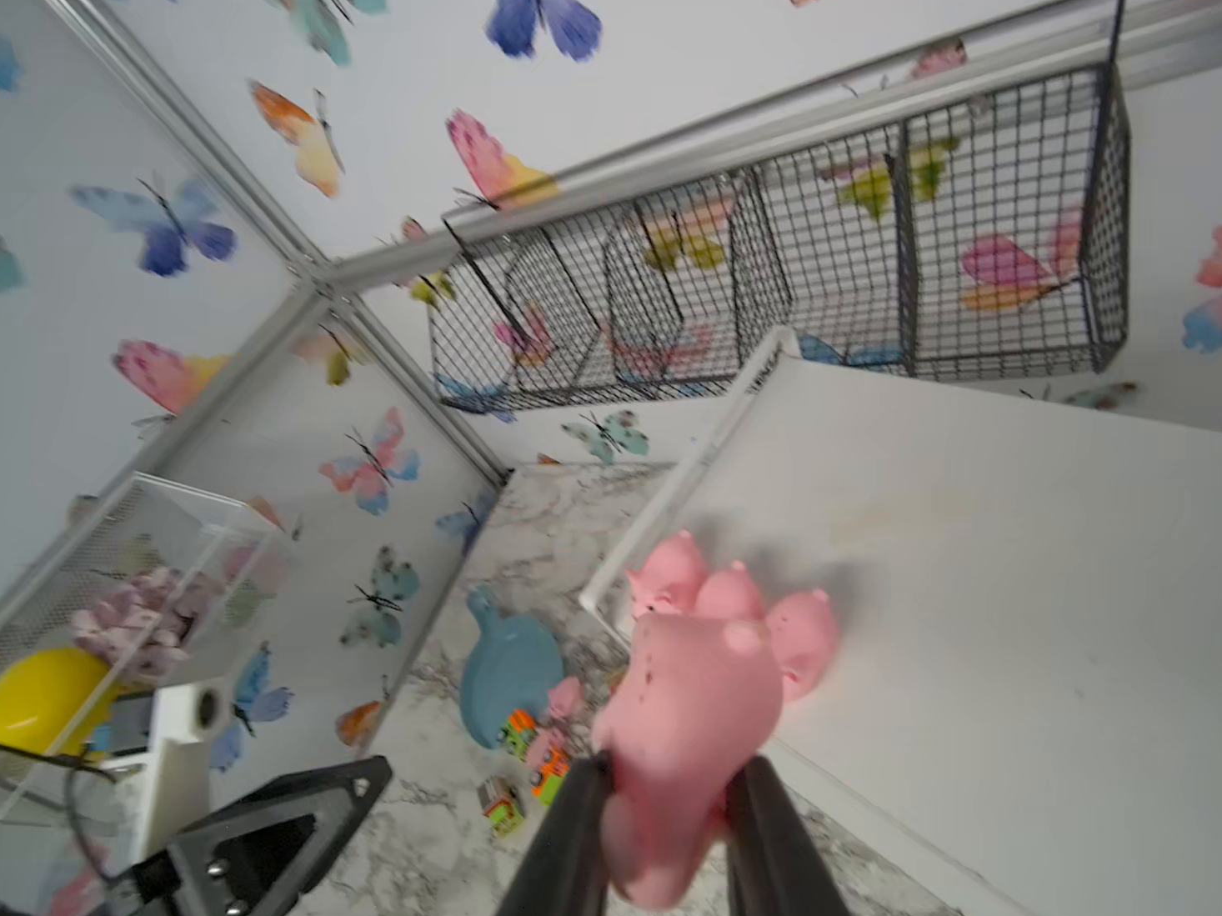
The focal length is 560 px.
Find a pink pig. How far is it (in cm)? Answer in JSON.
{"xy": [687, 720], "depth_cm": 9.3}
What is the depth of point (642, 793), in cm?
8.8
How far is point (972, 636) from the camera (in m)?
0.227
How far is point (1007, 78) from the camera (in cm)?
34.6
